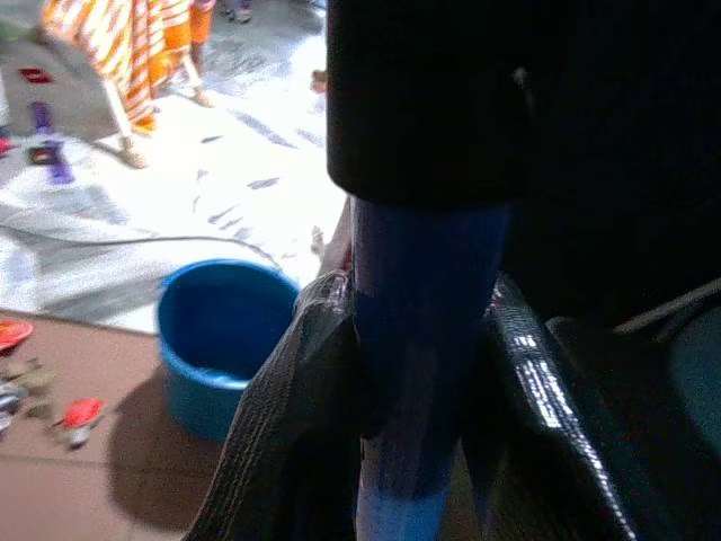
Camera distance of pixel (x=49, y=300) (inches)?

37

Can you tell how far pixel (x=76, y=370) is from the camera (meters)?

0.86

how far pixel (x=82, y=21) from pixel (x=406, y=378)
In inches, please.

56

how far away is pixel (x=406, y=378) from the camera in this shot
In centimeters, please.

7

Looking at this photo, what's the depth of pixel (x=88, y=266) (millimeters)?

1026

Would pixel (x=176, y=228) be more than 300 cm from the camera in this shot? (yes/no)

No

